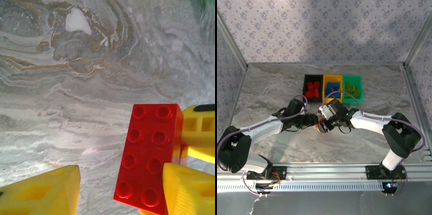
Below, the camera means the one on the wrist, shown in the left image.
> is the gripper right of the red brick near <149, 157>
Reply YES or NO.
NO
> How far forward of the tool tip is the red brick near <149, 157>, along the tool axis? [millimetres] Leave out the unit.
11
